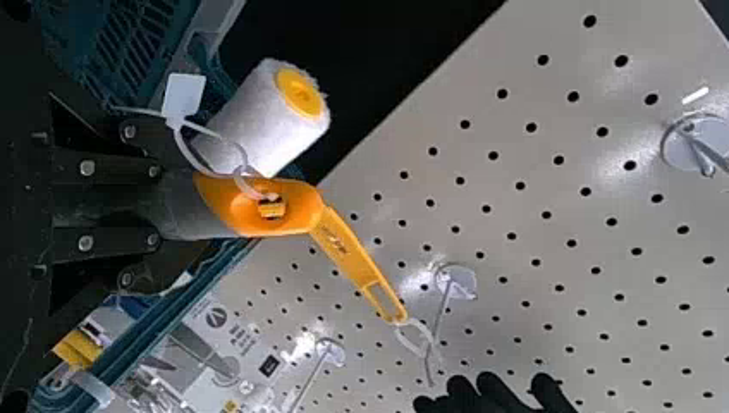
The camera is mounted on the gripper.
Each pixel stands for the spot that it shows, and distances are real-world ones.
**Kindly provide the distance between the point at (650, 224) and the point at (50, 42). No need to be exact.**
45 centimeters

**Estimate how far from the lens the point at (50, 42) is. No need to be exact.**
Its depth is about 28 centimeters.

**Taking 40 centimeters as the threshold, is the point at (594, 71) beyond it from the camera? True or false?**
false

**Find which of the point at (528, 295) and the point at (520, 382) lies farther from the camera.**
The point at (520, 382) is deeper.

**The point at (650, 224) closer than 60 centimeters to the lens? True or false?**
true

